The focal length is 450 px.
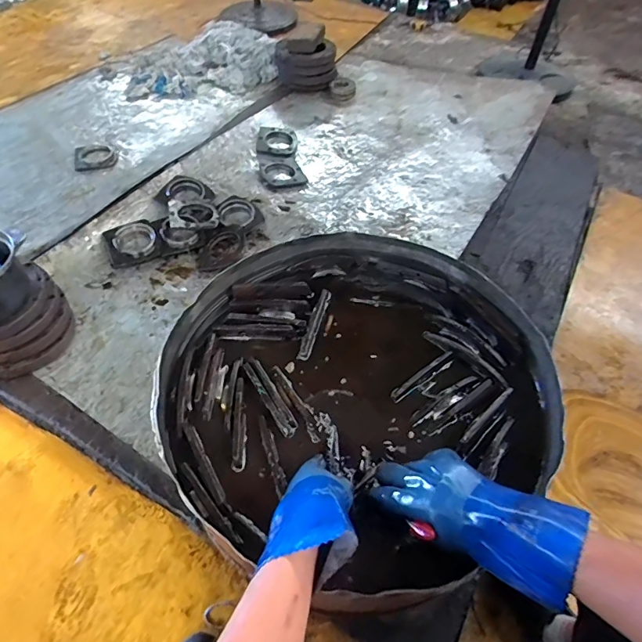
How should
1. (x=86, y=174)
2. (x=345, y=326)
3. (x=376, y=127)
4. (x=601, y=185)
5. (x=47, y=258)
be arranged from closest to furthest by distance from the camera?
(x=345, y=326) < (x=47, y=258) < (x=86, y=174) < (x=601, y=185) < (x=376, y=127)

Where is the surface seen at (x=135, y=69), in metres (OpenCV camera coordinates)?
(-0.851, -1.152, 2.048)

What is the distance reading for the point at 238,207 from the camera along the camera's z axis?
150.0cm

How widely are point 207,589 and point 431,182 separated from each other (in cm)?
155.5

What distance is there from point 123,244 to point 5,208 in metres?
0.477

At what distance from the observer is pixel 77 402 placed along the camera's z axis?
1.037 metres

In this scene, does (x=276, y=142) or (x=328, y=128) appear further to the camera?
(x=328, y=128)

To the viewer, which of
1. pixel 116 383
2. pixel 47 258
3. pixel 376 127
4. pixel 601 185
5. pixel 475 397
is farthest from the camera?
pixel 376 127

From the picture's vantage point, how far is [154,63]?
2047 millimetres

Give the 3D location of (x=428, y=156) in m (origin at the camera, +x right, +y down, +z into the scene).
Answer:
(0.473, -0.724, 1.964)

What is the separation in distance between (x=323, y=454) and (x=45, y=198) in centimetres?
142.4

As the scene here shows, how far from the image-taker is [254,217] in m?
1.492

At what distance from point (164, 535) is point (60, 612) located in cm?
20.7

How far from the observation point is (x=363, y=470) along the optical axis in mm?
630

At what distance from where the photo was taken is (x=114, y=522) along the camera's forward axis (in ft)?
3.004

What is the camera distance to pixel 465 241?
1496 millimetres

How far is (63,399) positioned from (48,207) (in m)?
0.787

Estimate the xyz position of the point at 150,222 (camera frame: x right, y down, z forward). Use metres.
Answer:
(-0.535, -0.309, 1.405)

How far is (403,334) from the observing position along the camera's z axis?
77.8cm

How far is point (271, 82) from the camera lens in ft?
7.149

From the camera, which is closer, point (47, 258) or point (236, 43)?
point (47, 258)

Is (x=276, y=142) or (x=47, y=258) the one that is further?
(x=276, y=142)

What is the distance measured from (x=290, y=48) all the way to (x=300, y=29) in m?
0.108
